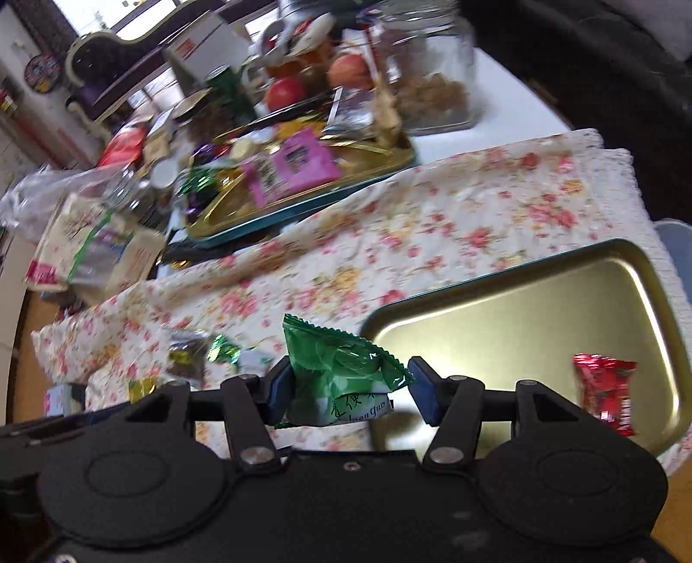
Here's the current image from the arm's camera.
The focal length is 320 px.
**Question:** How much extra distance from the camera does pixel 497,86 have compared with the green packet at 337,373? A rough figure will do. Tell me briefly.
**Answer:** 31 cm more distance.

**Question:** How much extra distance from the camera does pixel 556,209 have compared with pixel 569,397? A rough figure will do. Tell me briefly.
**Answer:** 8 cm more distance.

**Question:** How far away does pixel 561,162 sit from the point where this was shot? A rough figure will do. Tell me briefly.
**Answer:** About 31 cm.

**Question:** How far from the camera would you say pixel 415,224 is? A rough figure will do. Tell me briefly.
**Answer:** Depth: 34 cm.

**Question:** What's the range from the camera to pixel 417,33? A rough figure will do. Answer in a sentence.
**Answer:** It's roughly 28 cm from the lens.

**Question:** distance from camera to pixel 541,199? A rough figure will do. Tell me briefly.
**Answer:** Approximately 31 cm.

